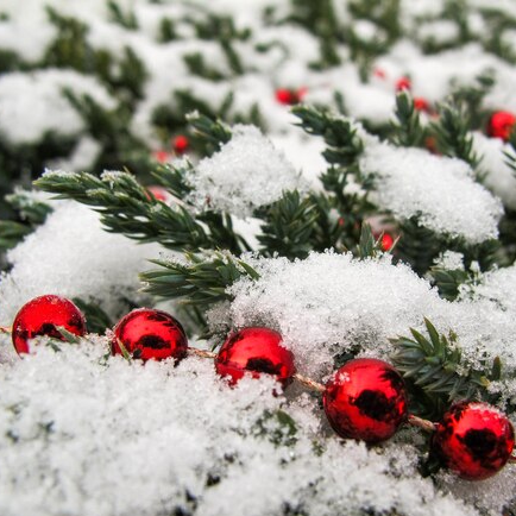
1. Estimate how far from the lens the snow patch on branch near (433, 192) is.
about 116 millimeters
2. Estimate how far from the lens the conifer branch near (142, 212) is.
about 107 millimeters
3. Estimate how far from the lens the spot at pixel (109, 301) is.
about 123 millimeters
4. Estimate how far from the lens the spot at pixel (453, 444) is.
about 88 millimeters
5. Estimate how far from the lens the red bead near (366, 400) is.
about 88 millimeters
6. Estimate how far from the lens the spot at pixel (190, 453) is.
about 84 millimeters
